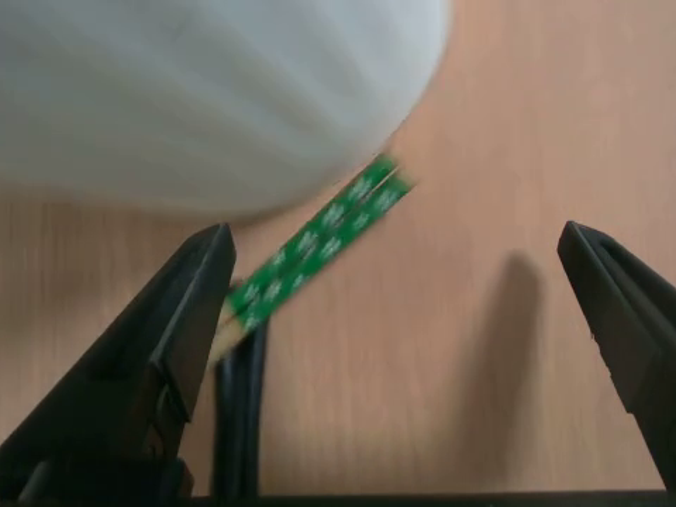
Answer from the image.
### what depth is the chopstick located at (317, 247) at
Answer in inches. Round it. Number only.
6

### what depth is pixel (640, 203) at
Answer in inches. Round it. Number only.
5

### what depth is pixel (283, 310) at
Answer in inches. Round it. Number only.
6

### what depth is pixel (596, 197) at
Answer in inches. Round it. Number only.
6

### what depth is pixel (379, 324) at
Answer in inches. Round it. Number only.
6

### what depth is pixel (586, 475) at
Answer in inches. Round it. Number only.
5

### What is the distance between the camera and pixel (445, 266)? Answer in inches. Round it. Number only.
6

